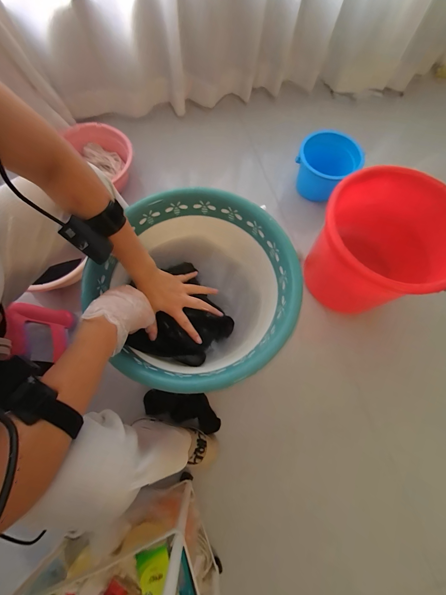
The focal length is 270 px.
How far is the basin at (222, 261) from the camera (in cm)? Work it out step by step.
Endpoints: (80, 289), (303, 289)
Physical span ≈ 43.8 cm
Span in pixels = 303 − 80 = 223 px
Distance from the camera = focal length × physical span / span in pixels = 270 × 43.8 / 223 = 53.0 cm
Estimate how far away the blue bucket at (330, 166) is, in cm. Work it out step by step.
Endpoints: (325, 130), (325, 201)
Physical span ≈ 25.2 cm
Span in pixels = 201 − 130 = 71 px
Distance from the camera = focal length × physical span / span in pixels = 270 × 25.2 / 71 = 95.8 cm
